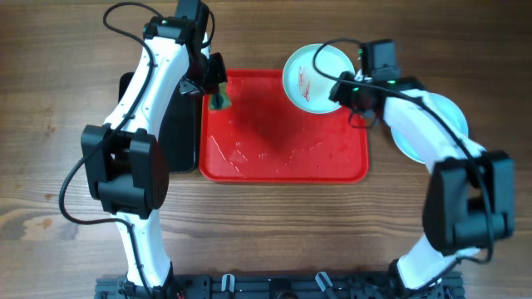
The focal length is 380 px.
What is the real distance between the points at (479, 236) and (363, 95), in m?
0.346
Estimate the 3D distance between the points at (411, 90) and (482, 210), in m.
0.221
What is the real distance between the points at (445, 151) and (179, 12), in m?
0.488
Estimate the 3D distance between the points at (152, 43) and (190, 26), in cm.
6.8
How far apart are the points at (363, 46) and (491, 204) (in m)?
0.356
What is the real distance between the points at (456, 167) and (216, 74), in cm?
48.7
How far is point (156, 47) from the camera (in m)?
0.571
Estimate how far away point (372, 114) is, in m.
0.817
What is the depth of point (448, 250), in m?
0.467
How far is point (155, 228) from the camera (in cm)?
60.6
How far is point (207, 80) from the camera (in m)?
0.760
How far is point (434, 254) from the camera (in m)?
0.541
